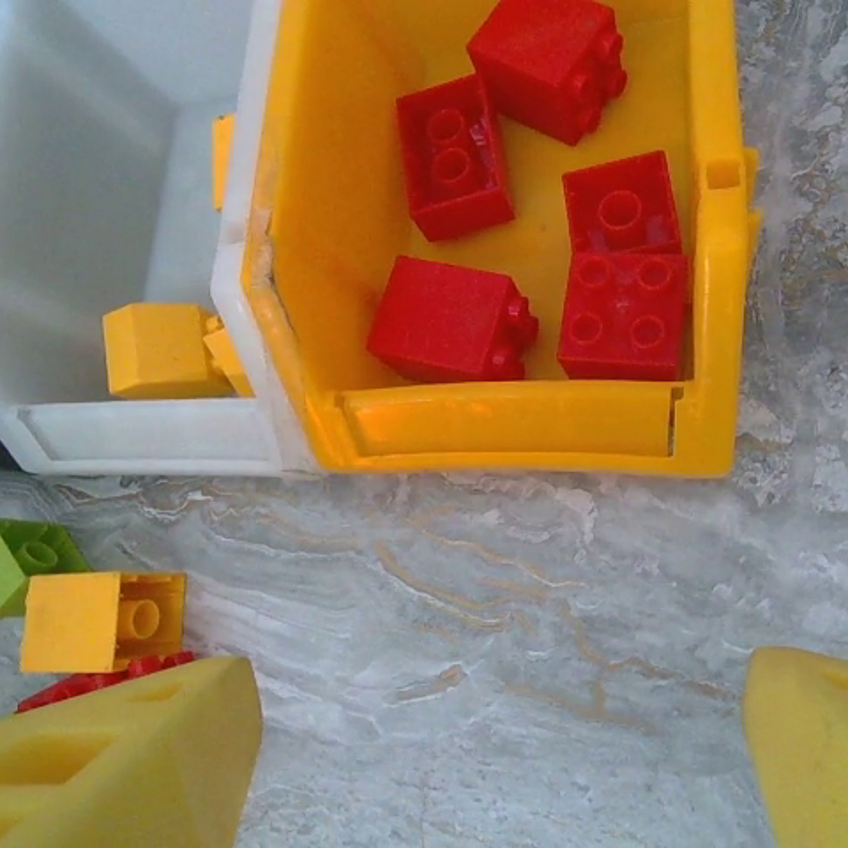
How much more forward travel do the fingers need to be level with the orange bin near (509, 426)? 0.100 m
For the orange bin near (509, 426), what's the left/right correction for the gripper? right: 0.004 m
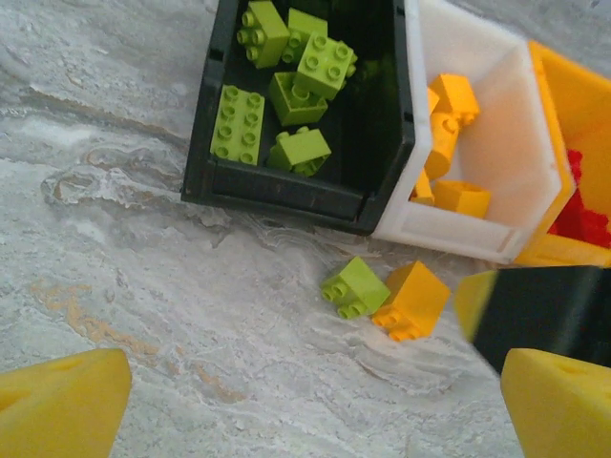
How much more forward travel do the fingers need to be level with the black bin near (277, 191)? 0.135 m
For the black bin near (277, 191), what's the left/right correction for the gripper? left: 0.022 m
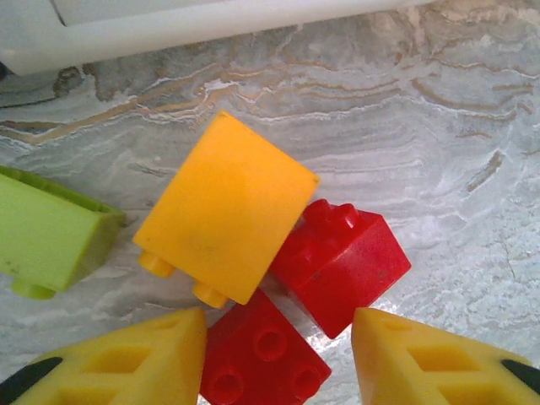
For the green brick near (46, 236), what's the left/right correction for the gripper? left: 0.051 m
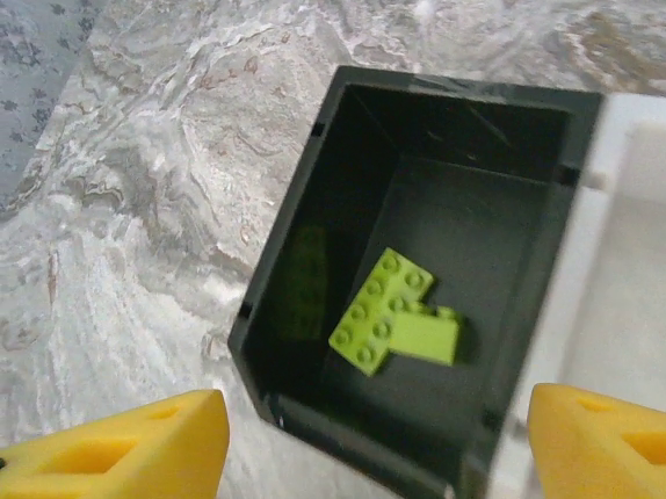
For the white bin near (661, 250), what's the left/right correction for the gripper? right: 0.135 m
